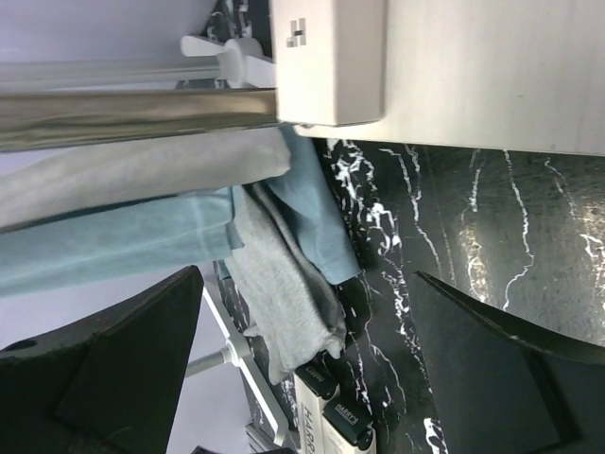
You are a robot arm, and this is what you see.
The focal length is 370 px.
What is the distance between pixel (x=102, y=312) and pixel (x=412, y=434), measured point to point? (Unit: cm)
33.0
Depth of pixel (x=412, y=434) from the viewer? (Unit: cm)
33.9
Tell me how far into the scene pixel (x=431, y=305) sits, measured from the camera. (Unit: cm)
12.2
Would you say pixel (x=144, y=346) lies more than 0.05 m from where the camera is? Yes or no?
Yes
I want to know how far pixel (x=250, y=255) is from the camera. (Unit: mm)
474
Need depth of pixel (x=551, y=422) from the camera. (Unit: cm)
6.3
